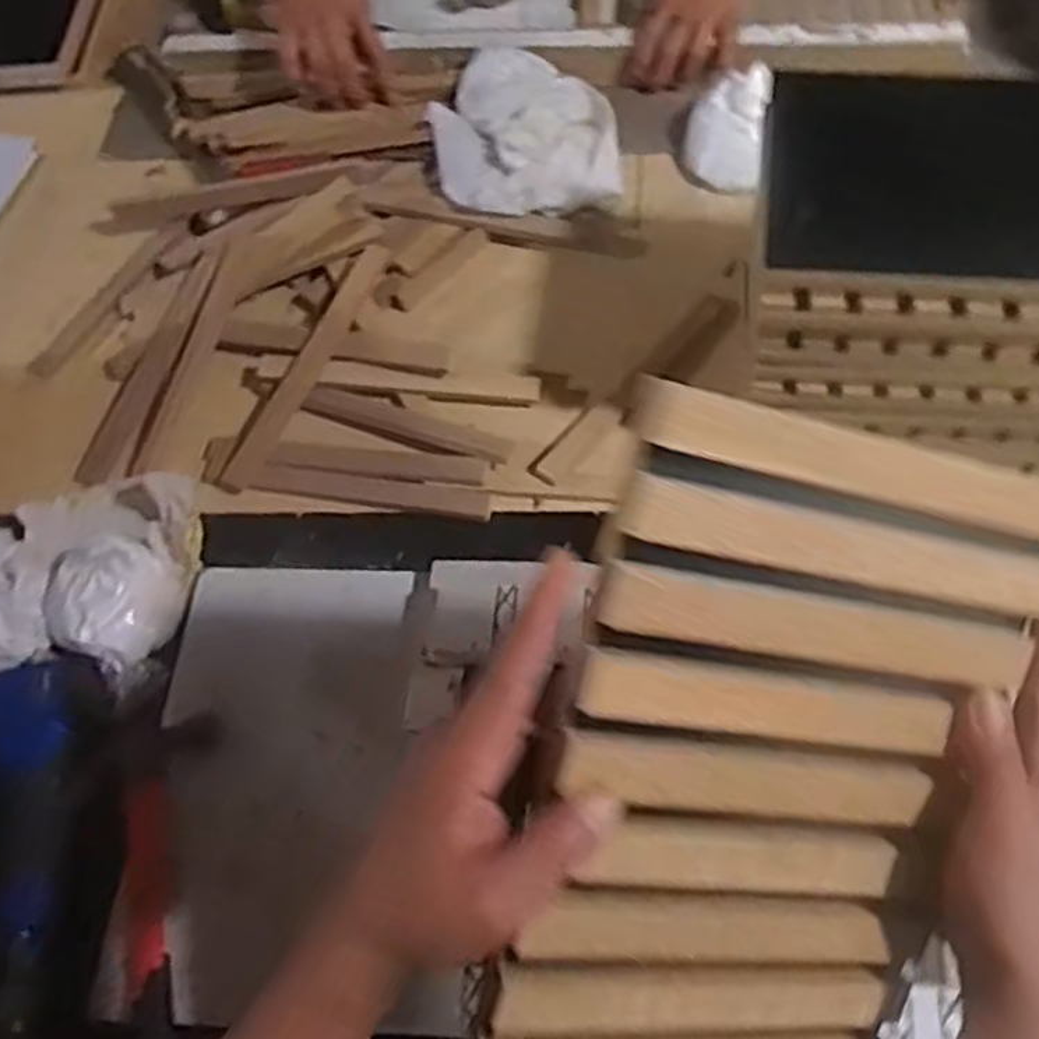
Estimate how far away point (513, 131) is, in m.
0.844
